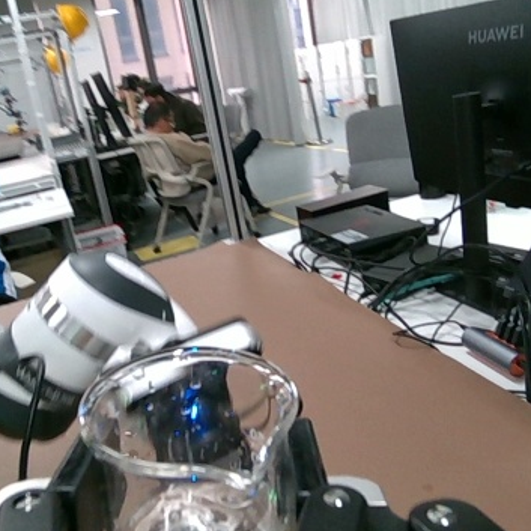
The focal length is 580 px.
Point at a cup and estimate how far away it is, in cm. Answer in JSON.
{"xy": [185, 426], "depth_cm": 16.2}
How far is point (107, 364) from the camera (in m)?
0.392
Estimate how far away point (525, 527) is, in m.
0.498
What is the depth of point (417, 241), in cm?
112.7
